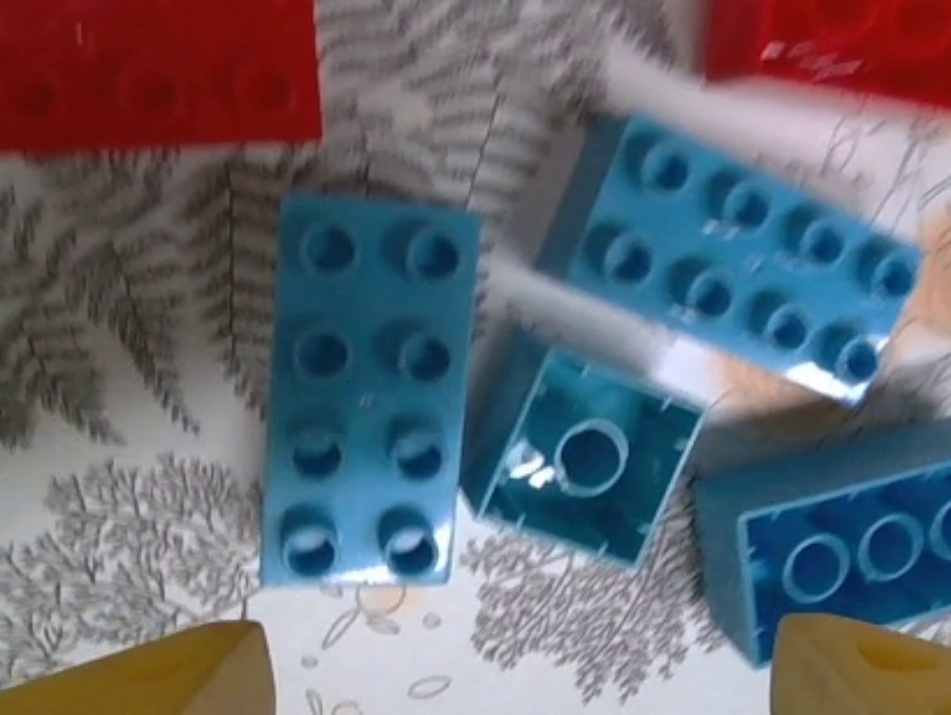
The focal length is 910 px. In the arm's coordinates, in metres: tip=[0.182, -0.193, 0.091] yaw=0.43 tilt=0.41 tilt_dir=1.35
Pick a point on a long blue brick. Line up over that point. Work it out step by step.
Long blue brick: pixel (367, 393)
Spot straight below the gripper: (431, 495)
Error right in the picture ≈ -0.010 m
Error up in the picture ≈ 0.018 m
Picture right, in the arm's axes = (cos(yaw), sin(yaw)) = (cos(0.43), sin(0.43)) = (0.909, 0.417)
Picture up, in the arm's axes = (-sin(yaw), cos(yaw)) = (-0.417, 0.909)
Move = error right × picture right + error up × picture up = -0.010 × (0.909, 0.417) + 0.018 × (-0.417, 0.909) = (-0.017, 0.012) m
Target = tip + move = (0.182, -0.193) + (-0.017, 0.012) = (0.165, -0.181) m
Distance to move = √((-0.017)² + 0.012²) = 0.021 m
Lined up before the move (within 0.02 m)? 0.021 ≥ 0.02, so no
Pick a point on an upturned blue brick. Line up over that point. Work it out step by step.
Upturned blue brick: pixel (583, 449)
Spot straight below the gripper: (431, 495)
Error right in the picture ≈ 0.029 m
Error up in the picture ≈ 0.003 m
Picture right, in the arm's axes = (cos(yaw), sin(yaw)) = (cos(0.43), sin(0.43)) = (0.909, 0.417)
Picture up, in the arm's axes = (-sin(yaw), cos(yaw)) = (-0.417, 0.909)
Move = error right × picture right + error up × picture up = 0.029 × (0.909, 0.417) + 0.003 × (-0.417, 0.909) = (0.025, 0.015) m
Target = tip + move = (0.182, -0.193) + (0.025, 0.015) = (0.207, -0.178) m
Distance to move = √(0.025² + 0.015²) = 0.029 m
Lined up before the move (within 0.02 m)? 0.029 ≥ 0.02, so no
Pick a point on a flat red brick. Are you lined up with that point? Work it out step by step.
Flat red brick: pixel (135, 29)
Spot straight below the gripper: (431, 495)
Error right in the picture ≈ -0.040 m
Error up in the picture ≈ 0.072 m
Picture right, in the arm's axes = (cos(yaw), sin(yaw)) = (cos(0.43), sin(0.43)) = (0.909, 0.417)
Picture up, in the arm's axes = (-sin(yaw), cos(yaw)) = (-0.417, 0.909)
Move = error right × picture right + error up × picture up = -0.040 × (0.909, 0.417) + 0.072 × (-0.417, 0.909) = (-0.066, 0.049) m
Target = tip + move = (0.182, -0.193) + (-0.066, 0.049) = (0.116, -0.144) m
Distance to move = √((-0.066)² + 0.049²) = 0.082 m
Lined up (within 0.02 m)? 0.082 ≥ 0.02, so no
